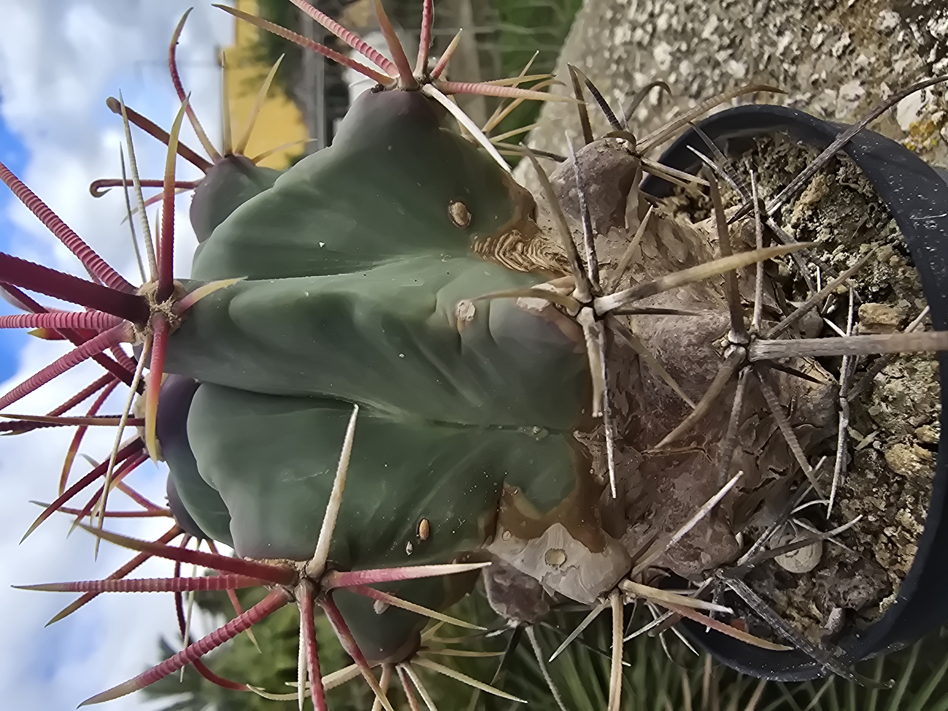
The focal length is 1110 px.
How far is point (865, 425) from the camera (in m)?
0.233
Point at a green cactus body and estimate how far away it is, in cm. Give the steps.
Pixel: (384, 357)
Edges: (356, 105), (403, 655)
Size in pixels = √((403 − 356)² + (655 − 105)²) = 552 px
True size ≈ 9.5 cm
Depth = focal length × true size ÷ size in pixels = 1110 × 9.5 ÷ 552 = 19.1 cm
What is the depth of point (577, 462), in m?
0.194
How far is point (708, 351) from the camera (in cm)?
19.7
